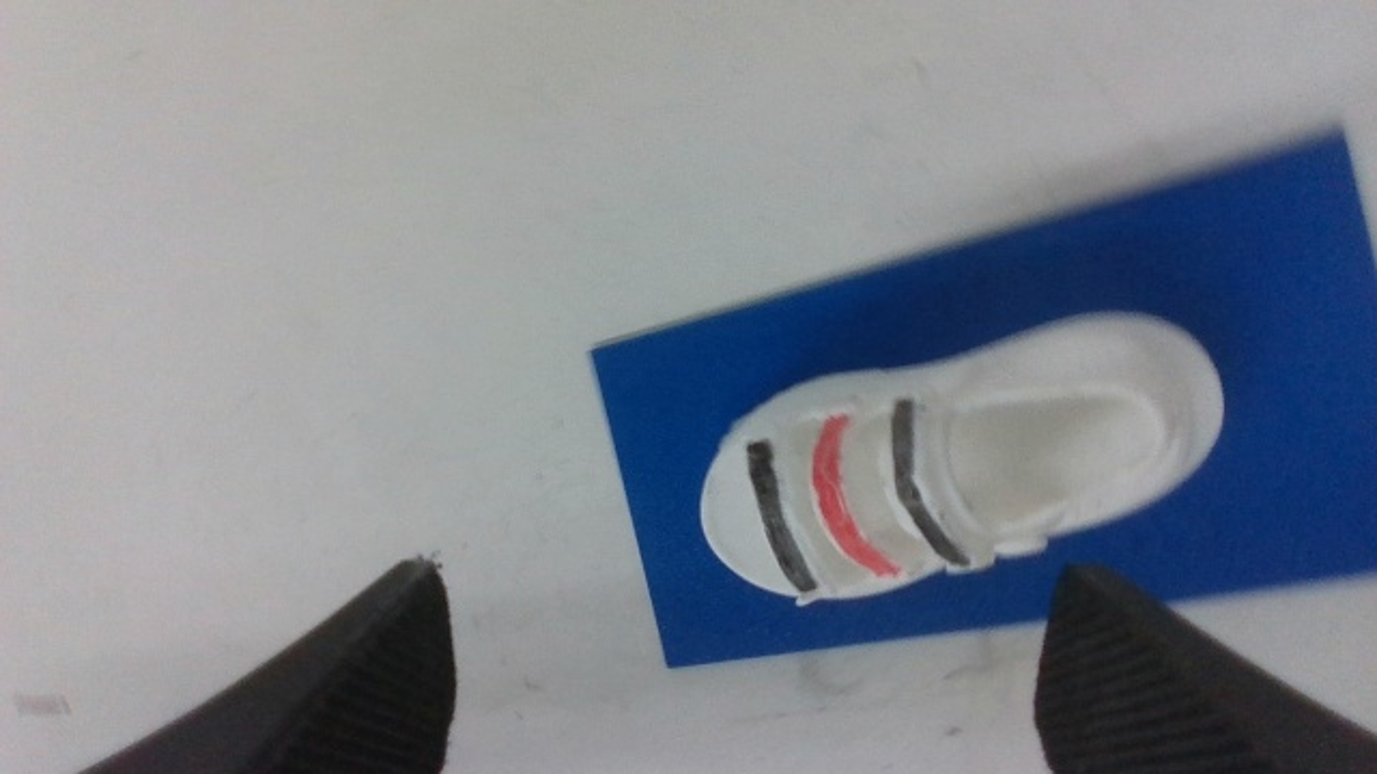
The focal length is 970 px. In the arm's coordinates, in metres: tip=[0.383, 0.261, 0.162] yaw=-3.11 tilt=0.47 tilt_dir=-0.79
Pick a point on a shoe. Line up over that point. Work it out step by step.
Shoe: at (900, 474)
Going straight down, the gripper lands at: (876, 523)
Error right in the picture ≈ 0.006 m
Error up in the picture ≈ 0.012 m
Picture right, in the arm's axes = (cos(yaw), sin(yaw)) = (cos(-3.11), sin(-3.11)) = (-1.000, -0.032)
Picture up, in the arm's axes = (-sin(yaw), cos(yaw)) = (0.032, -1.000)
Move = error right × picture right + error up × picture up = 0.006 × (-1.000, -0.032) + 0.012 × (0.032, -1.000) = (-0.006, -0.012) m
Goal = tip + move = (0.383, 0.261) + (-0.006, -0.012) = (0.377, 0.249) m
Length of the move = √((-0.006)² + (-0.012)²) = 0.013 m
Lined up to begin with (within 0.02 m)? 0.013 < 0.02, so yes
